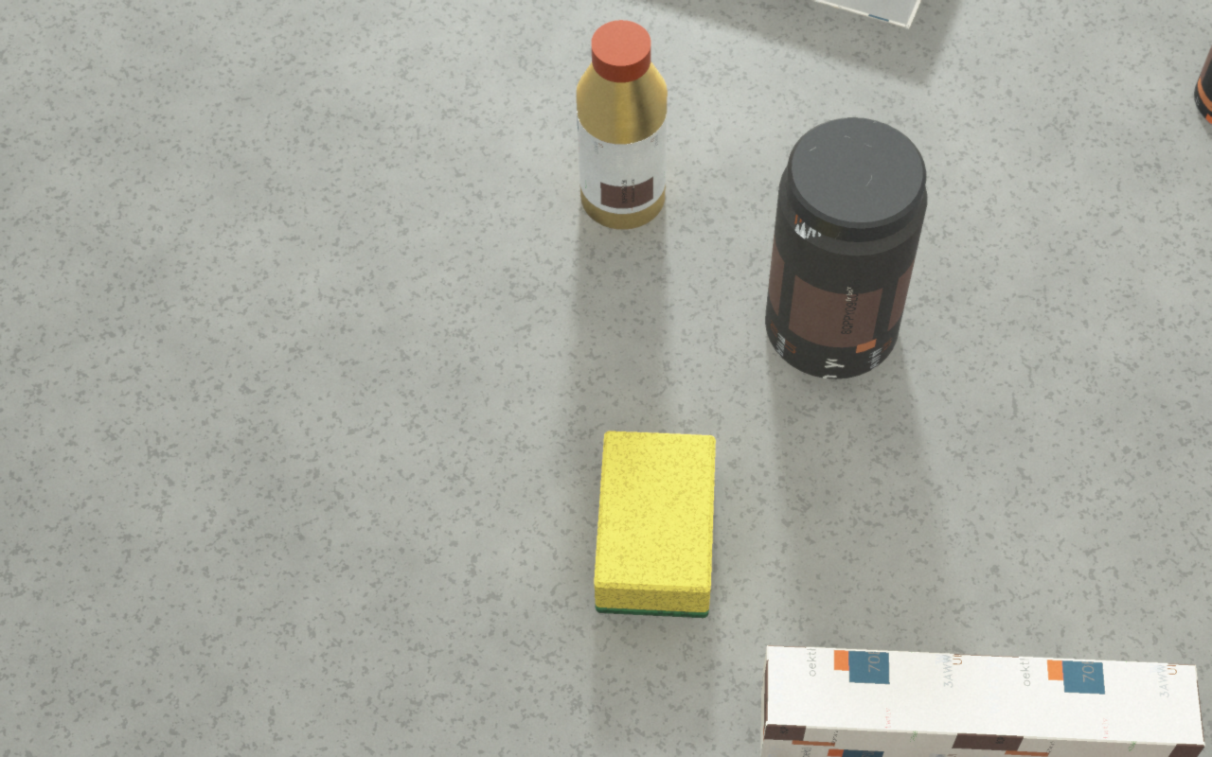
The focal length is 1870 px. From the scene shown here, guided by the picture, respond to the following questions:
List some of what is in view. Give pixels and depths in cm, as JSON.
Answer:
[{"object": "box", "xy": [973, 706], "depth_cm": 84.0}, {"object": "bottle", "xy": [622, 129], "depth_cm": 95.6}]

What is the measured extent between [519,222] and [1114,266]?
0.326m

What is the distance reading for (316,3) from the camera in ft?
3.676

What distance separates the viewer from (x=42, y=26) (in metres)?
1.114

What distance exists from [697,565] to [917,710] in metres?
0.125

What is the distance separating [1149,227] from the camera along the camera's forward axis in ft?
3.370

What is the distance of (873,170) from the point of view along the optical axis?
0.877 m

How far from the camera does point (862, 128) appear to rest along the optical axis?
2.920 feet

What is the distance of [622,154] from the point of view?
974mm

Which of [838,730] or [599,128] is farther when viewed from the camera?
[599,128]

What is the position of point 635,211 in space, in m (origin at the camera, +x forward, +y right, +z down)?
(1.019, 0.016, -0.091)

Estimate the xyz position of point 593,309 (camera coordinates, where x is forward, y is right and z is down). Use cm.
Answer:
(100.5, -0.7, -3.7)

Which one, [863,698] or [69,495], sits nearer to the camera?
[863,698]

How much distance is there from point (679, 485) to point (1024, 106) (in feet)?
1.091

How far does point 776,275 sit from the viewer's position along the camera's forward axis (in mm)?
934

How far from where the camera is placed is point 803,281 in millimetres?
910

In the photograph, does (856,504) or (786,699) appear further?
(856,504)

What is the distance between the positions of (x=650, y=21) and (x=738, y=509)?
327mm
